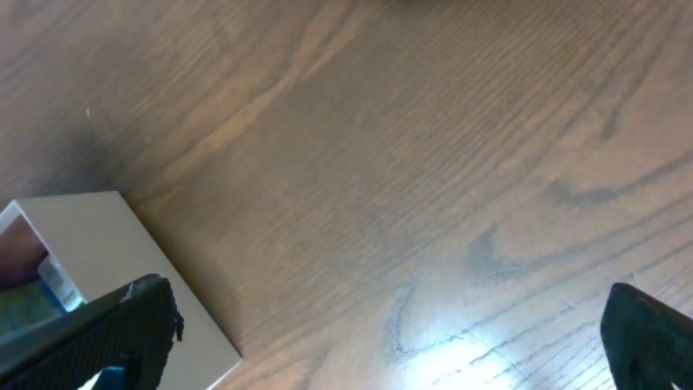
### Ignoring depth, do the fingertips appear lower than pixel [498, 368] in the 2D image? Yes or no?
no

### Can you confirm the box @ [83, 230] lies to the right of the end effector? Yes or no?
no

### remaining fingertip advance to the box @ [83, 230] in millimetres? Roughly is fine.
208

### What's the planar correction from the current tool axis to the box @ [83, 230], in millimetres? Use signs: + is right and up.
(-230, -122)

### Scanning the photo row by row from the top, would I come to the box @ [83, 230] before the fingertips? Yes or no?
yes

